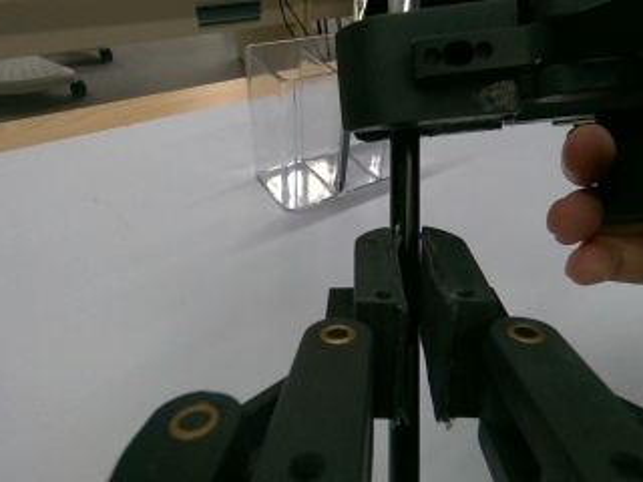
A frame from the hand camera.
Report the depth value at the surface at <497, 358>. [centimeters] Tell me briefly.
Close to 6.4 cm.
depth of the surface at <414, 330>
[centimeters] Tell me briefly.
About 9.0 cm from the camera.
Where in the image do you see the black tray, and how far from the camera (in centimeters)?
I can't answer that: there isn't a black tray in the photo.
